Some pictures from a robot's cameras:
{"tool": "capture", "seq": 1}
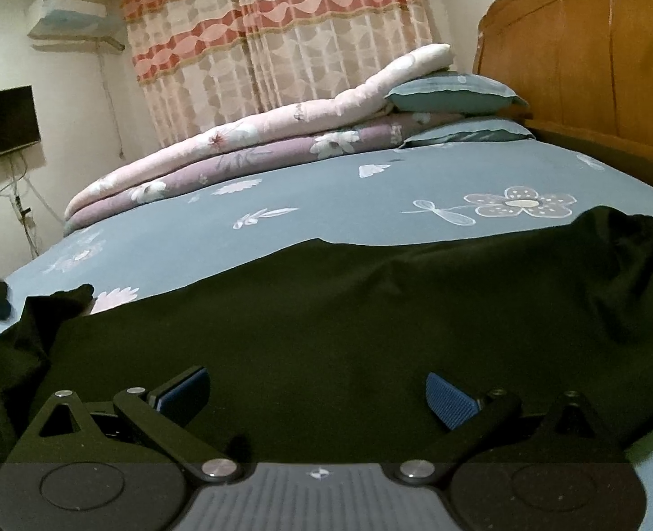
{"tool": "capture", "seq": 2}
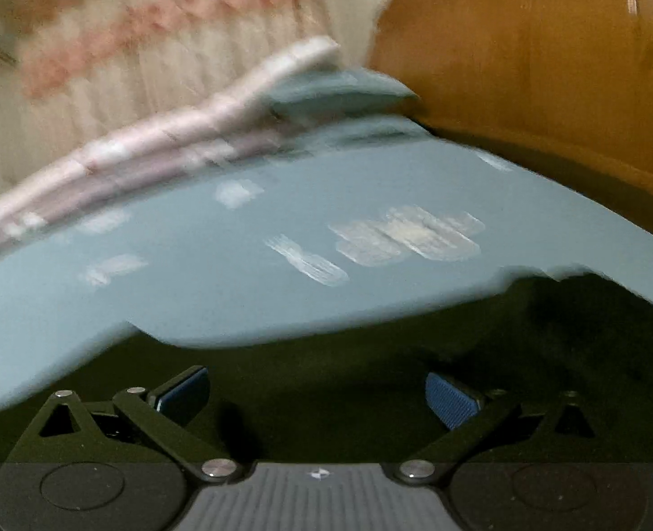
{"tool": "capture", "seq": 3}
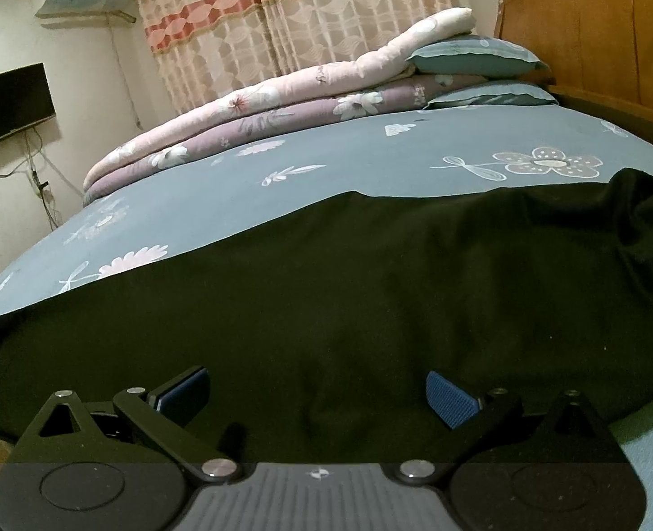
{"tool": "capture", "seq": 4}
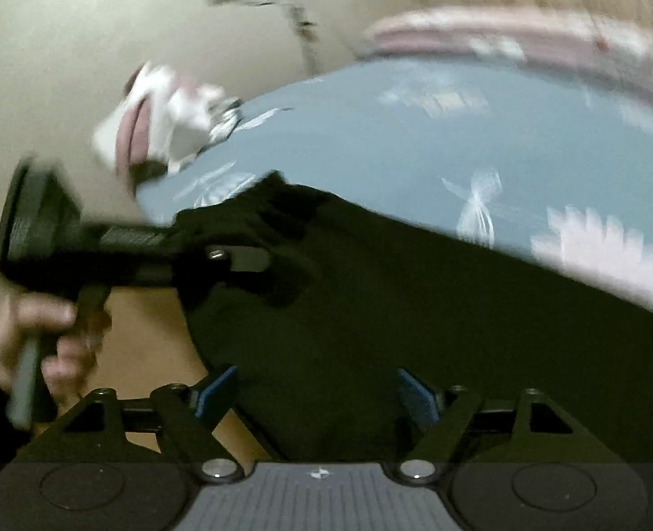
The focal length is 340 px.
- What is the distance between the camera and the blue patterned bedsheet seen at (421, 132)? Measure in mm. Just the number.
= 487
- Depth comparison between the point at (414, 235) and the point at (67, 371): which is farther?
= point at (414, 235)
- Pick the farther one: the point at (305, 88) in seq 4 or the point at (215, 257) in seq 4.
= point at (305, 88) in seq 4
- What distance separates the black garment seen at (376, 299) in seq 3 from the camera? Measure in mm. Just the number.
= 197
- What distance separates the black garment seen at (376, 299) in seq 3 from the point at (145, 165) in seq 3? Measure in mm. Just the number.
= 1374
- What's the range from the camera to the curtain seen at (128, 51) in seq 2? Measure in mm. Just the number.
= 1721
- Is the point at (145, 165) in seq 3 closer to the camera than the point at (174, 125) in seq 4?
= no
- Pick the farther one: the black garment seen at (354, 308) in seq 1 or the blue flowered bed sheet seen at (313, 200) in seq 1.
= blue flowered bed sheet
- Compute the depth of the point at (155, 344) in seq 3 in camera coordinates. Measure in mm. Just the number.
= 215
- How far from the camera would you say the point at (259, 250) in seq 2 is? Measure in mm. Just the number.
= 353
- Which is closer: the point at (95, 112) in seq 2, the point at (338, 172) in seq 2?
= point at (338, 172) in seq 2
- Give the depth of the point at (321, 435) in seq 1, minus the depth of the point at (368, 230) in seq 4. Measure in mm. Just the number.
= -138
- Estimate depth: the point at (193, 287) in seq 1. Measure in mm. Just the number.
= 312
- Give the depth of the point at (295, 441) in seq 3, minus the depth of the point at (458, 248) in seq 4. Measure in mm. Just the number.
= -118
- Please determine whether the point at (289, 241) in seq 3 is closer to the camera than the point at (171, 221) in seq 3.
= yes
